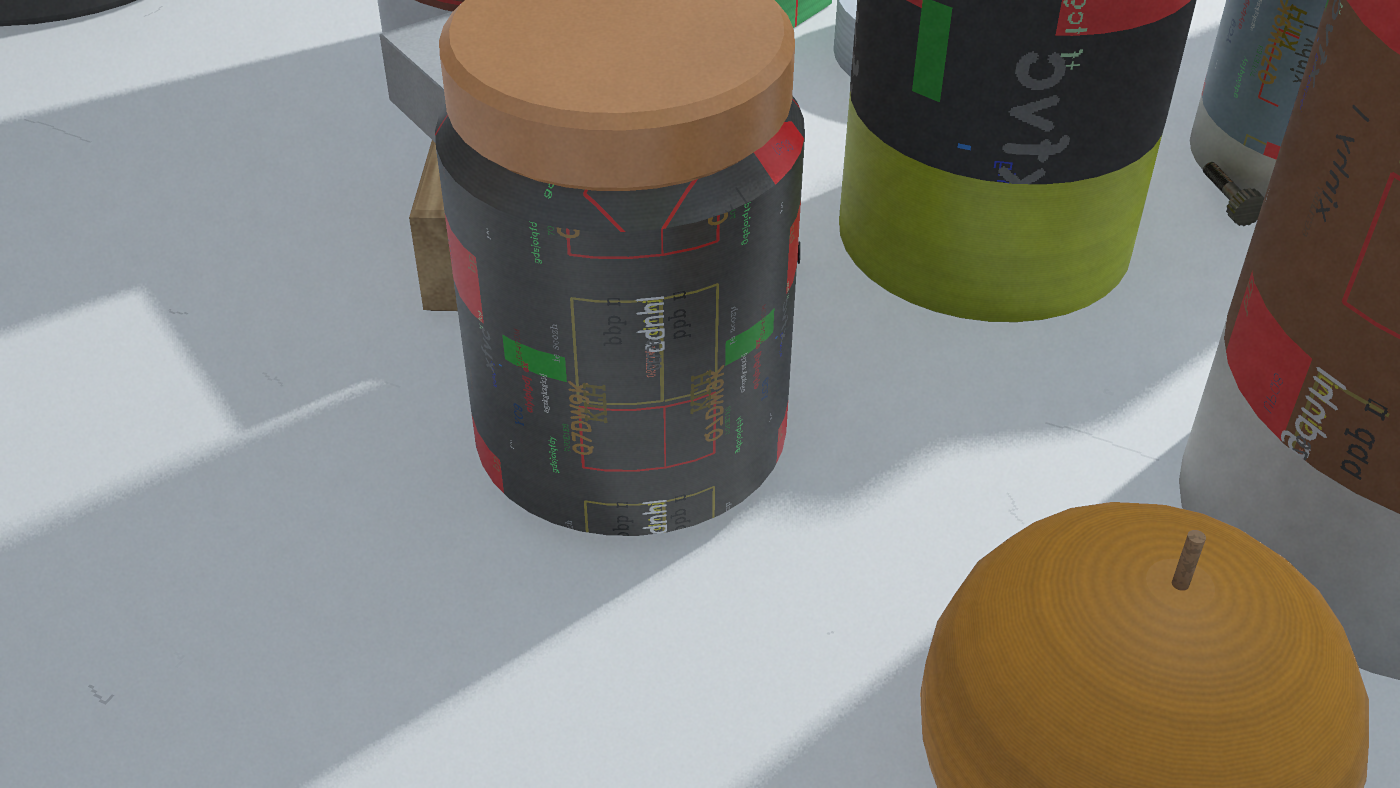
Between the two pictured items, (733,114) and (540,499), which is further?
(540,499)

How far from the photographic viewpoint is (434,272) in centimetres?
34.8

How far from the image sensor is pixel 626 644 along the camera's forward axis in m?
0.282

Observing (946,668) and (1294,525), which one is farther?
(1294,525)

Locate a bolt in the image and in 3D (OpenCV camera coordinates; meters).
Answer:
(1238, 198), at (0.140, -0.051, 0.382)

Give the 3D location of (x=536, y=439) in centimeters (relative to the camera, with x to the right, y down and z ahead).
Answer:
(-3.2, 0.9, 28.3)

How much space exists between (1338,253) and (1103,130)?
9.0 centimetres

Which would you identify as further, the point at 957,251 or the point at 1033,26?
the point at 957,251

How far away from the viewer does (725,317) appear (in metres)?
0.264

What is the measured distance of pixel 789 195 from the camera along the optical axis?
0.263m

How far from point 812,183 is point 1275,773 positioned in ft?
0.762

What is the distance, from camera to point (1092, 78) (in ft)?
1.023

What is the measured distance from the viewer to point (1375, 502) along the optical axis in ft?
0.839

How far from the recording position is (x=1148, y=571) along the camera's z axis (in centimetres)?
21.4

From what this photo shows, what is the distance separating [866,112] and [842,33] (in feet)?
0.342

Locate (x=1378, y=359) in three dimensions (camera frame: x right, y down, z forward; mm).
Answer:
(112, -6, 242)

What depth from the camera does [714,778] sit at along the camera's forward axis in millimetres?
260

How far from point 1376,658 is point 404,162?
272 mm
